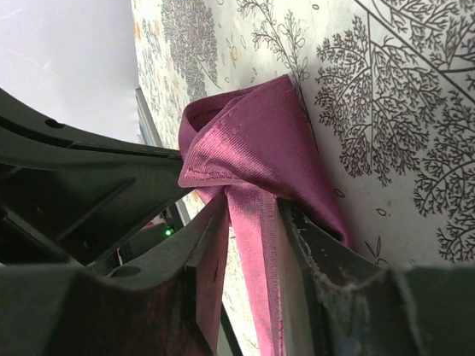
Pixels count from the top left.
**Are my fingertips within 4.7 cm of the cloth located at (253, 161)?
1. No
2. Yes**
2. Yes

